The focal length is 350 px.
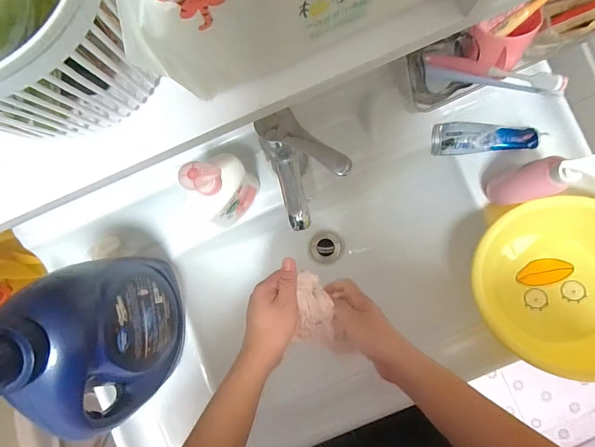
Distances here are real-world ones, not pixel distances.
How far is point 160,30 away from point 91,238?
1.636 feet

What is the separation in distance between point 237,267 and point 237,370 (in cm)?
25.0

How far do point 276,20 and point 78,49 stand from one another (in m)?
0.08

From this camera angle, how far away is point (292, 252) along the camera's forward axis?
0.69 metres

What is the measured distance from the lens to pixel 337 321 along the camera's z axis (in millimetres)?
451

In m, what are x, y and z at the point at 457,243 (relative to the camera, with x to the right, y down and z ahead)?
(0.259, 0.033, 0.569)

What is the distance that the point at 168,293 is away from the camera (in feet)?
1.67

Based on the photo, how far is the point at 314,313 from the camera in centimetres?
45.6

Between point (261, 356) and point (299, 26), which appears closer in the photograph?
point (299, 26)

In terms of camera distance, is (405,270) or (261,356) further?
(405,270)

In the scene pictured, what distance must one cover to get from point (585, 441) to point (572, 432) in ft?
0.14

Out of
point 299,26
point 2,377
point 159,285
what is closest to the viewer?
point 299,26

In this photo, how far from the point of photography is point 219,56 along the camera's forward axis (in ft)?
0.51

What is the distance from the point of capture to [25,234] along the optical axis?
504 mm

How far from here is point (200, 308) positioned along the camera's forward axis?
0.58 metres

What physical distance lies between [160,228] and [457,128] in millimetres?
483

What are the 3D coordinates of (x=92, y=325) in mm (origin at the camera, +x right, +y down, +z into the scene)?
(-204, 101, 349)

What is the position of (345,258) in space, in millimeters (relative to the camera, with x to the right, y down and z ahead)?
(93, 68, 678)

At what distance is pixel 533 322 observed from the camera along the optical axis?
1.663ft

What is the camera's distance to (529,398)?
1.28 meters

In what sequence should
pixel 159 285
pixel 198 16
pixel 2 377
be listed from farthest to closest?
pixel 159 285 → pixel 2 377 → pixel 198 16

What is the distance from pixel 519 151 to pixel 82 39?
598mm

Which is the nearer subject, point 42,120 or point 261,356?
point 42,120
